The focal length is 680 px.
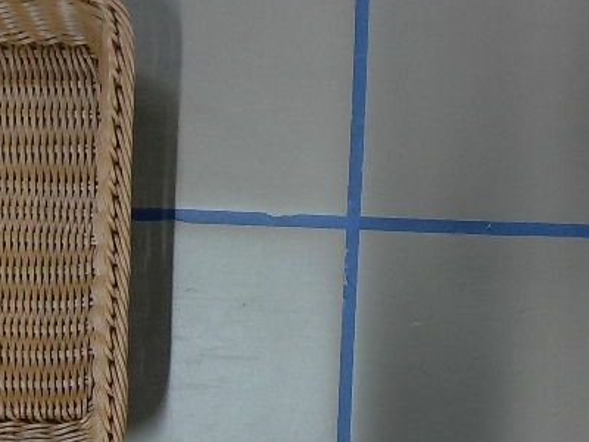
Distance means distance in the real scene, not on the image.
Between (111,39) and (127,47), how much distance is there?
0.011m

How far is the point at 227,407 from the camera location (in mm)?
513

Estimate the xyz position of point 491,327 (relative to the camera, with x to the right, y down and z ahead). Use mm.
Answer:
(147, 80, 498)

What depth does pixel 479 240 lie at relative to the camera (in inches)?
19.58

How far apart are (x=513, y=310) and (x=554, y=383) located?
65 millimetres

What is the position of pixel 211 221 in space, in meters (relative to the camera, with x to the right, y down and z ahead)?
(-0.061, 0.001, 0.511)

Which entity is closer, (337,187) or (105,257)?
(105,257)

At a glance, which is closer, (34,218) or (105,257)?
(105,257)

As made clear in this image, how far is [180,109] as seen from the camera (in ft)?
1.679

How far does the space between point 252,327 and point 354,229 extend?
4.16 inches

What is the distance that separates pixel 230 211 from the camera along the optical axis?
0.510 meters

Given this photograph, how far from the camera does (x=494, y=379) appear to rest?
1.634ft

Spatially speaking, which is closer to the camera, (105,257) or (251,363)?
(105,257)

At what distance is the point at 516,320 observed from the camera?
496 mm

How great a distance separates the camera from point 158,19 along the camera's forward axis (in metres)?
0.512

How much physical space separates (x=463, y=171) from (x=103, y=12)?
0.862 ft

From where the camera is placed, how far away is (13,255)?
51.3 centimetres

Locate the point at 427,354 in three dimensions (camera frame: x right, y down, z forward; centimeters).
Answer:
(10.0, 10.0, 50.1)

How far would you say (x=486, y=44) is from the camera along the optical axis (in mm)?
495

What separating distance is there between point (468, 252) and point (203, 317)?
0.667 feet

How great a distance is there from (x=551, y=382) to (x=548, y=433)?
0.131 ft
